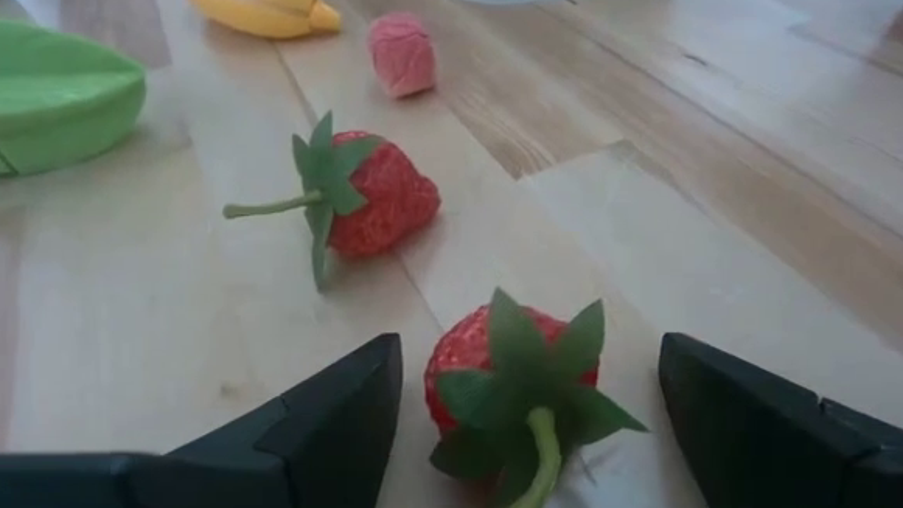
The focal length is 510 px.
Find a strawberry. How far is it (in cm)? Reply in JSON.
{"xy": [507, 378], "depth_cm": 8.1}
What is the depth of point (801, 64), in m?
0.200
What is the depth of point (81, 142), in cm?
16.5
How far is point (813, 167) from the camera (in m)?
0.158
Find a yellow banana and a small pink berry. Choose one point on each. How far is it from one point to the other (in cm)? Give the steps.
Yellow banana: pixel (266, 6), depth ≈ 21.4 cm
Small pink berry: pixel (401, 53), depth ≈ 17.8 cm
Gap across the image ≈ 7.3 cm
Depth gap = 21.4 - 17.8 = 3.6 cm
Distance = √(gap across the image² + depth gap²) = √(7.3² + 3.6²) = 8.1 cm
